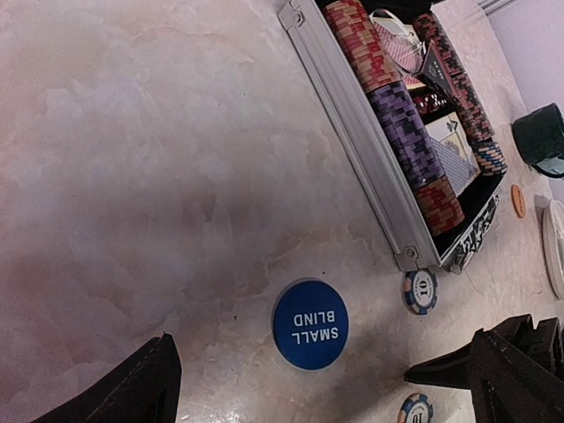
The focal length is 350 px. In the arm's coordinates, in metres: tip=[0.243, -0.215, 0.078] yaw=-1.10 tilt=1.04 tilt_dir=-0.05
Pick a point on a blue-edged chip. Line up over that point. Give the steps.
Blue-edged chip: pixel (420, 283)
Where the gripper would land: (220, 343)
Gap right in the image ≈ 0.151 m
Gap up in the image ≈ 0.034 m
Image right, in the arm's axes = (cos(yaw), sin(yaw)) = (cos(-1.10), sin(-1.10)) = (0.454, -0.891)
Image up, in the arm's axes = (-sin(yaw), cos(yaw)) = (0.891, 0.454)
Move = gap right · image right + gap up · image up = 0.151 · (0.454, -0.891) + 0.034 · (0.891, 0.454) = (0.099, -0.119) m
New position = tip + move = (0.243, -0.215) + (0.099, -0.119) = (0.342, -0.334) m
Length of the move = √(0.099² + (-0.119)²) = 0.155 m
Lined up before moving (within 0.02 m)? 0.155 ≥ 0.02, so no
